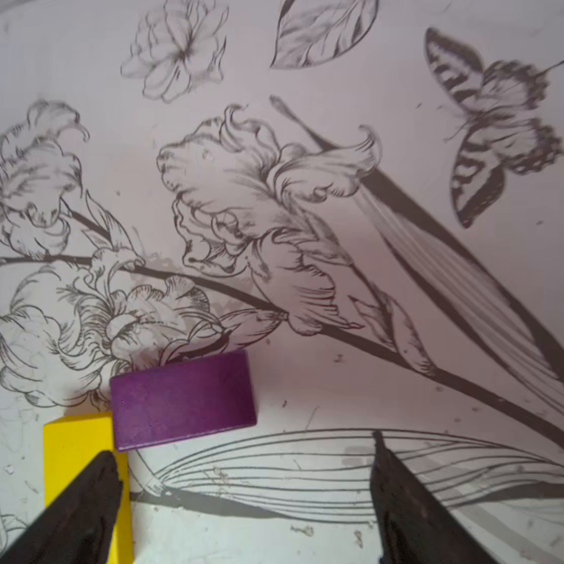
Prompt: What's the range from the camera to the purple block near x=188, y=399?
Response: It's roughly 14.2 cm from the lens.

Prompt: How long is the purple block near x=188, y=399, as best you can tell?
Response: around 5.9 cm

